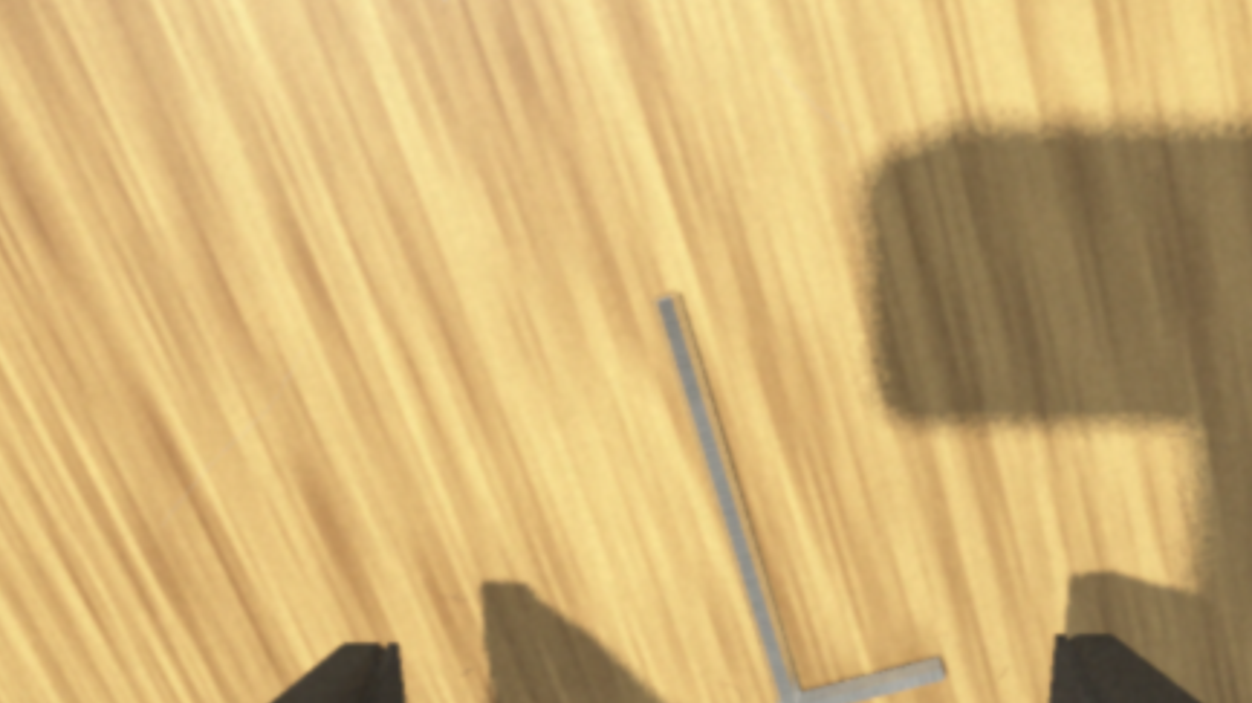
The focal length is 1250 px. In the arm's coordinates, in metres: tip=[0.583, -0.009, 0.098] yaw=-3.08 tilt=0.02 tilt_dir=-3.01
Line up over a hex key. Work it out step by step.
Hex key: at (744, 542)
Going straight down, the gripper lands at: (718, 534)
Gap right in the picture ~ 0.004 m
Gap up in the picture ~ 0.001 m
Picture right, in the arm's axes = (cos(yaw), sin(yaw)) = (cos(-3.08), sin(-3.08)) = (-0.998, -0.062)
Picture up, in the arm's axes = (-sin(yaw), cos(yaw)) = (0.062, -0.998)
Move = gap right * picture right + gap up * picture up = 0.004 * (-0.998, -0.062) + 0.001 * (0.062, -0.998) = (-0.004, -0.001) m
Goal = tip + move = (0.583, -0.009) + (-0.004, -0.001) = (0.579, -0.010) m
Length of the move = sqrt((-0.004)**2 + (-0.001)**2) = 0.004 m
Lined up before moving (within 0.02 m)? 0.004 < 0.02, so yes
